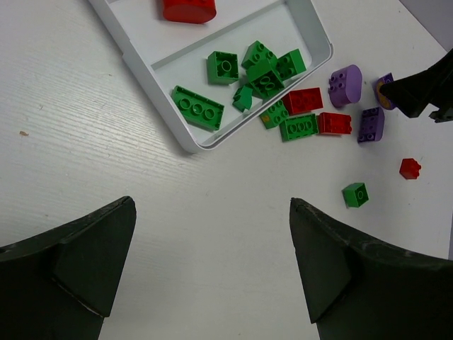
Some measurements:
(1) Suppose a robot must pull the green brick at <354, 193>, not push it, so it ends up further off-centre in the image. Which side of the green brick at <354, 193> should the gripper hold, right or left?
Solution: right
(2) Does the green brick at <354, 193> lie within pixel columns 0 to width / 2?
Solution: no
